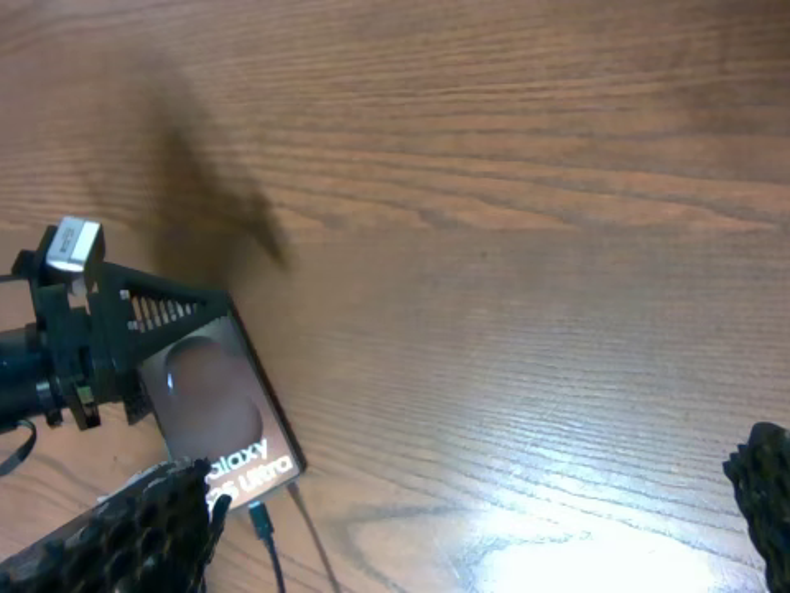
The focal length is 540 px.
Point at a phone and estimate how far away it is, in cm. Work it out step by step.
Position in the image: (218, 410)
Edges: (167, 441), (270, 391)
Size in pixels = √((270 - 167)² + (441 - 391)²) = 114 px
Actual size ≈ 8.4 cm
Distance from the camera = focal length × actual size / size in pixels = 540 × 8.4 / 114 = 39.8 cm
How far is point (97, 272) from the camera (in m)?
0.315
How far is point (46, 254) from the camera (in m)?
0.345
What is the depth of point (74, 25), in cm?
52.5
